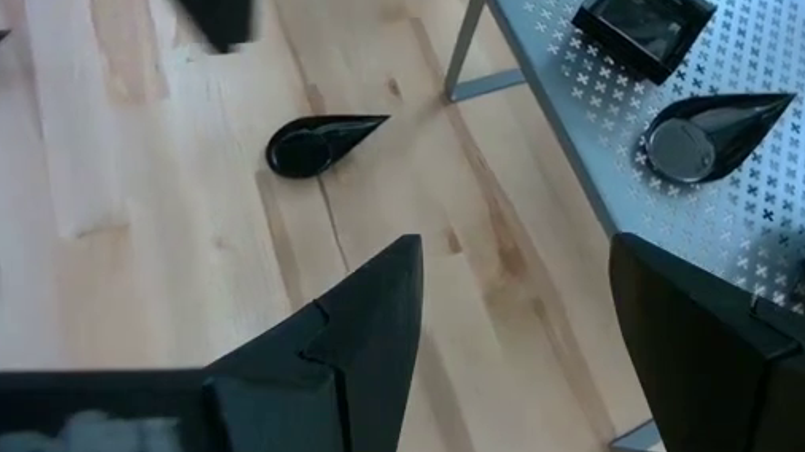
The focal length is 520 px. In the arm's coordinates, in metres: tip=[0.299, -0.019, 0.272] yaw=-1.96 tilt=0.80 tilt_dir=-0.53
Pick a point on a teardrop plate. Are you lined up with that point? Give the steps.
Teardrop plate: pixel (713, 137)
Spot straight below the gripper: (435, 367)
Offset right in the picture ≈ 0.140 m
Offset up in the picture ≈ 0.112 m
Picture right, in the arm's axes = (cos(yaw), sin(yaw)) = (cos(-1.96), sin(-1.96)) = (-0.379, -0.925)
Picture up, in the arm's axes = (-sin(yaw), cos(yaw)) = (0.925, -0.379)
Move = offset right · picture right + offset up · picture up = 0.140 · (-0.379, -0.925) + 0.112 · (0.925, -0.379) = (0.051, -0.172) m
Goal = tip + move = (0.299, -0.019) + (0.051, -0.172) = (0.350, -0.191) m
Length of the move = √(0.051² + (-0.172)²) = 0.179 m
Lined up (within 0.02 m)? 0.179 ≥ 0.02, so no
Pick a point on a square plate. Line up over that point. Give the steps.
Square plate: pixel (649, 13)
Spot straight below the gripper: (435, 367)
Offset right in the picture ≈ 0.106 m
Offset up in the picture ≈ 0.184 m
Picture right, in the arm's axes = (cos(yaw), sin(yaw)) = (cos(-1.96), sin(-1.96)) = (-0.379, -0.925)
Picture up, in the arm's axes = (-sin(yaw), cos(yaw)) = (0.925, -0.379)
Move = offset right · picture right + offset up · picture up = 0.106 · (-0.379, -0.925) + 0.184 · (0.925, -0.379) = (0.130, -0.168) m
Goal = tip + move = (0.299, -0.019) + (0.130, -0.168) = (0.429, -0.187) m
Length of the move = √(0.130² + (-0.168)²) = 0.212 m
Lined up before the move (within 0.02 m)? 0.212 ≥ 0.02, so no
